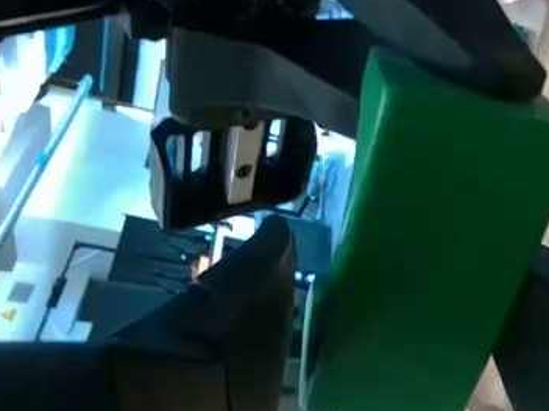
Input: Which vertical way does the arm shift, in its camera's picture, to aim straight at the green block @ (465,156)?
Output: up
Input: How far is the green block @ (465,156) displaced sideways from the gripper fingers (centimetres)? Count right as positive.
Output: 1.0
